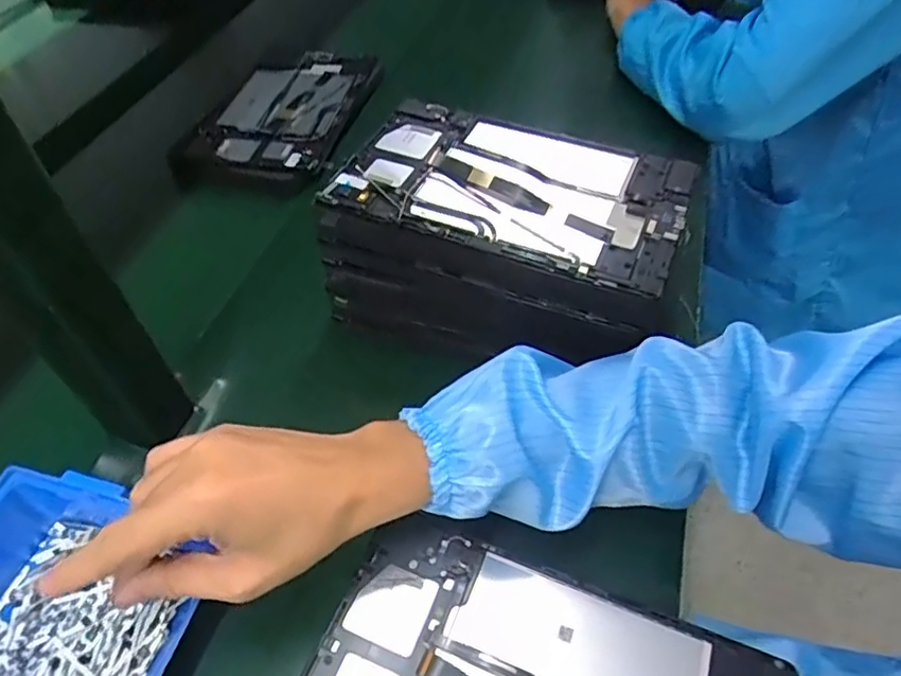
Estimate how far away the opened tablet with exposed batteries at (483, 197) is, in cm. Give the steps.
Opposite edges: (345, 161), (682, 236)
True span ≈ 25.0 cm
Span in pixels = √((682 - 345)² + (236 - 161)²) = 345 px
Focal length ≈ 620 px
Distance = focal length × true span / span in pixels = 620 × 25.0 / 345 = 44.9 cm
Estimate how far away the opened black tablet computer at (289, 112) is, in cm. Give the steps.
Opposite edges: (174, 171), (379, 62)
True span ≈ 26.9 cm
Span in pixels = √((379 - 174)² + (171 - 62)²) = 232 px
Distance = focal length × true span / span in pixels = 620 × 26.9 / 232 = 71.9 cm
